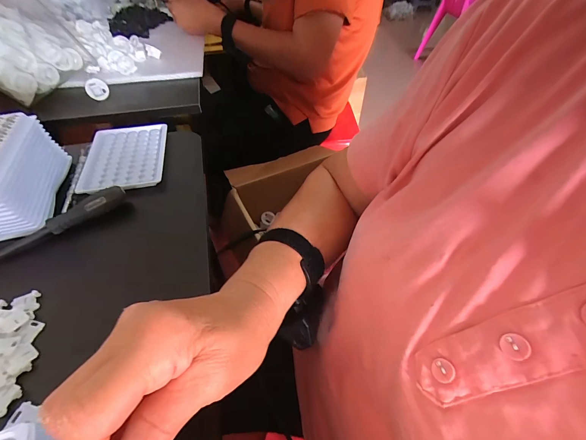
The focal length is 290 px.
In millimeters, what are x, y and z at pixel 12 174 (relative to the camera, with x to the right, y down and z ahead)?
(-278, -45, 289)

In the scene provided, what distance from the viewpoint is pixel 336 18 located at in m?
0.595

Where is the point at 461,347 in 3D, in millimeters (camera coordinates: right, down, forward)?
(95, 72, 165)

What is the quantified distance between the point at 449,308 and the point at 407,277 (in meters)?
0.031

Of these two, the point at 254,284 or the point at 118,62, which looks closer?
the point at 254,284

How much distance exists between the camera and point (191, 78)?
537 millimetres

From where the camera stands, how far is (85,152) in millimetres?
393

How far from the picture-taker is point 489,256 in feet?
0.539

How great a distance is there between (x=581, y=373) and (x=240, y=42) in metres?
0.694

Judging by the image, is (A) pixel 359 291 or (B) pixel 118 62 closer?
(A) pixel 359 291

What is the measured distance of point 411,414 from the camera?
0.180 meters

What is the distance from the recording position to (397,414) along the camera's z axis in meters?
0.190

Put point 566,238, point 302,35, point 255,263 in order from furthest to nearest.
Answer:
point 302,35 > point 255,263 > point 566,238

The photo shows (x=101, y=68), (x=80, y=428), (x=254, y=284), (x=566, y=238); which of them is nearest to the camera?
(x=80, y=428)

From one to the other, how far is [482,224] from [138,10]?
0.861 metres

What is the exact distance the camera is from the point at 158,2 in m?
0.763

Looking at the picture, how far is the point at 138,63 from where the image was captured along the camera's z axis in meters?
0.550

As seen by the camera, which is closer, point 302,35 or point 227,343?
point 227,343

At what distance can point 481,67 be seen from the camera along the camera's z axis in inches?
7.10

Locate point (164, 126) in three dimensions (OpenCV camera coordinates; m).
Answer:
(-0.188, -0.136, 0.426)

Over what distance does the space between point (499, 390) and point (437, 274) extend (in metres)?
0.065

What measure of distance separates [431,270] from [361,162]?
0.136m

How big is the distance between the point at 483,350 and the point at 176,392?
0.533ft
